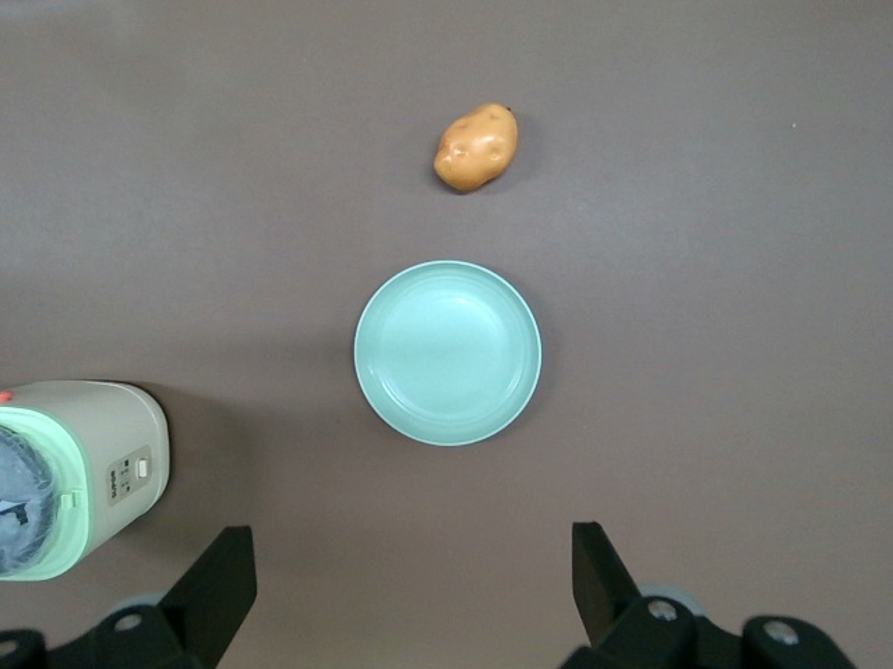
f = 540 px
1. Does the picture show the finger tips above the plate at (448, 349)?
No.
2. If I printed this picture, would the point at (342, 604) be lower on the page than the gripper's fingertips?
Yes.
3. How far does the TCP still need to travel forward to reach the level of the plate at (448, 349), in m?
The axial distance from the jaws to the plate at (448, 349) is 0.434 m.
